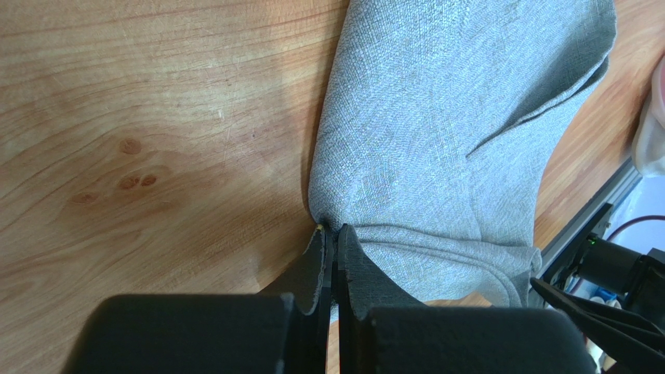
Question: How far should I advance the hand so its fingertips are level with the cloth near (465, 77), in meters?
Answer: Roughly 0.079 m ahead of the tips.

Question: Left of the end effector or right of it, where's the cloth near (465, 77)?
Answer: From what I can see, right.

